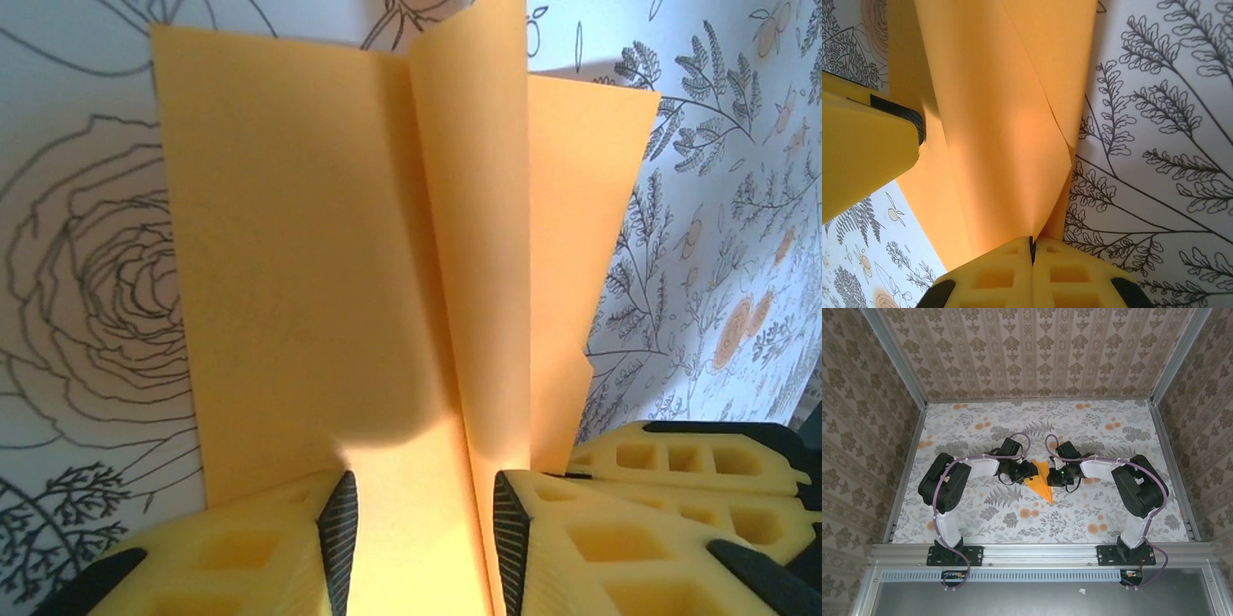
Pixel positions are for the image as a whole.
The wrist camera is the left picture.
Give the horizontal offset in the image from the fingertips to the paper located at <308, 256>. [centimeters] Left: 1.7cm.
